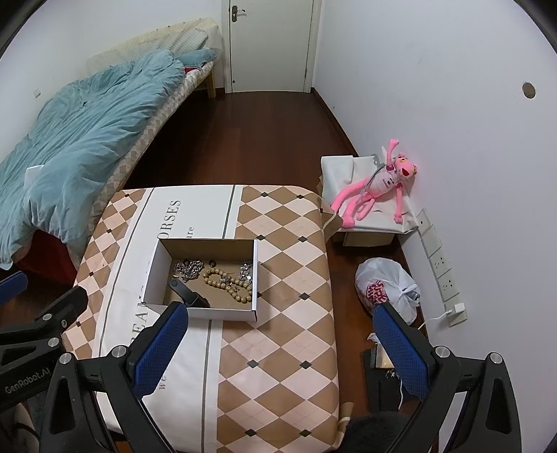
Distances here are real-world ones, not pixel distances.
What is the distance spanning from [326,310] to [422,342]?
31.1cm

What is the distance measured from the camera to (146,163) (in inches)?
51.94

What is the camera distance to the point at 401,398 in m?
0.540

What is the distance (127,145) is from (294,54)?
2008 millimetres

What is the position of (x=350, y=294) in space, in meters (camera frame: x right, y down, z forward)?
(0.288, 0.268, 0.830)

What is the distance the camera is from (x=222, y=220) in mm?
471

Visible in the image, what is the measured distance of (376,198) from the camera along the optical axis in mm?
883

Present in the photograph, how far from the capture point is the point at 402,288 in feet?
2.188

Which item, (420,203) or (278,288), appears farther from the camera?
(420,203)

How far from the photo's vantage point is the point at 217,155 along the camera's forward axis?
1.365 meters

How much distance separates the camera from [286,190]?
1.750 feet

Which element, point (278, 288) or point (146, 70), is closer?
point (278, 288)

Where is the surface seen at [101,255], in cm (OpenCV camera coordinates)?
(-41.5, 5.9, 39.7)

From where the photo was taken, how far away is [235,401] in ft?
0.852

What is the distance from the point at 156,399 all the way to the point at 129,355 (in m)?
0.331

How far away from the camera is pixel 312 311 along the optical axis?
35.9cm

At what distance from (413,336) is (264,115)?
1.962 meters

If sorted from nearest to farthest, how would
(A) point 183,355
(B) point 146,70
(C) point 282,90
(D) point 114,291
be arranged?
(A) point 183,355, (D) point 114,291, (B) point 146,70, (C) point 282,90

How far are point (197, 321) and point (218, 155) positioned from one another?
4.028ft

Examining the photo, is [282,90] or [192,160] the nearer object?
[192,160]

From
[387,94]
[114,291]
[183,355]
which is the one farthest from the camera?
[387,94]

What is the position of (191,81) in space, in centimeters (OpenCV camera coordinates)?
(-58.7, -99.5, 120.6)

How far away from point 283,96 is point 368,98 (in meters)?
1.298
